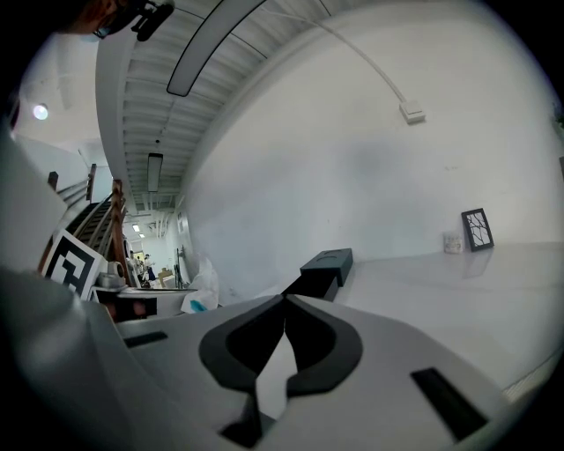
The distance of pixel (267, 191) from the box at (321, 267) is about 0.59 metres.
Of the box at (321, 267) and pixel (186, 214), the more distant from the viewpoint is pixel (186, 214).
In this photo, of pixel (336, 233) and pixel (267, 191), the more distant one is pixel (267, 191).
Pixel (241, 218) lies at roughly 1.03 metres from the camera.
